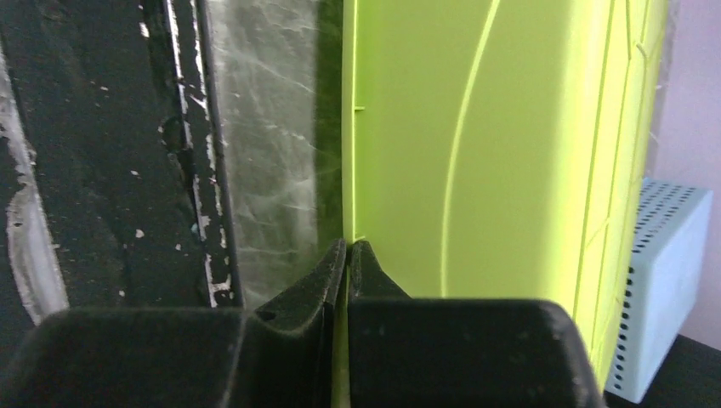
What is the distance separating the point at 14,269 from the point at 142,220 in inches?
1.59

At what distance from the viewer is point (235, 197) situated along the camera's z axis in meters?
0.17

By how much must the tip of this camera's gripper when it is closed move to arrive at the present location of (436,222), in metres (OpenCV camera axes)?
(0.035, -0.010, 0.004)

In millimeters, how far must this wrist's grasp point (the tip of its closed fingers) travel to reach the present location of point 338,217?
64

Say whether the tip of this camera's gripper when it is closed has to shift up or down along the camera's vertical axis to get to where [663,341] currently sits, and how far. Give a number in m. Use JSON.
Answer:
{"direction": "down", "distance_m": 0.157}

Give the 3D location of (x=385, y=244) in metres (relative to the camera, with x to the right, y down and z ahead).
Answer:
(0.008, 0.018, 0.157)

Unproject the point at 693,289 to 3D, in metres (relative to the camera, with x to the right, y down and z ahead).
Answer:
(0.486, 0.130, 0.543)

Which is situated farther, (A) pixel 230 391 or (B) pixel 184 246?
(B) pixel 184 246

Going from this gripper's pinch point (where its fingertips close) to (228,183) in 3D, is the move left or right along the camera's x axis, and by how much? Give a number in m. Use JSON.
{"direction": "left", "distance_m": 0.057}

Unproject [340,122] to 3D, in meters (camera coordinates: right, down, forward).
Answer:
(-0.015, -0.043, 0.201)

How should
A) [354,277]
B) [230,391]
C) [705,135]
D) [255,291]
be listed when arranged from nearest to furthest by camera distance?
[230,391], [354,277], [255,291], [705,135]

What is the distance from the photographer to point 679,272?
459 millimetres

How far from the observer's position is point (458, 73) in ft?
0.47

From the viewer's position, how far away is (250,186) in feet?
0.57

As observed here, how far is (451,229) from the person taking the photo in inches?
6.00

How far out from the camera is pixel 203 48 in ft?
0.50

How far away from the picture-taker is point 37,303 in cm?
12.9

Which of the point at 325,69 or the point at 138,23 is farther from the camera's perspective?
the point at 325,69

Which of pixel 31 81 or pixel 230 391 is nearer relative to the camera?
pixel 230 391

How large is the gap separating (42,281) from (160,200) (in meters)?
0.05

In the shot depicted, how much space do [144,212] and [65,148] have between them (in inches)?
1.33

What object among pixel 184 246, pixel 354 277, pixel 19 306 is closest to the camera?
pixel 354 277

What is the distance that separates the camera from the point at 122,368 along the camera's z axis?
0.100 ft

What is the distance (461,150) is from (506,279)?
0.06 m

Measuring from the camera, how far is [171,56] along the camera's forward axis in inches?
5.70

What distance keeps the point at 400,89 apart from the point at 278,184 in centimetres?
7.7
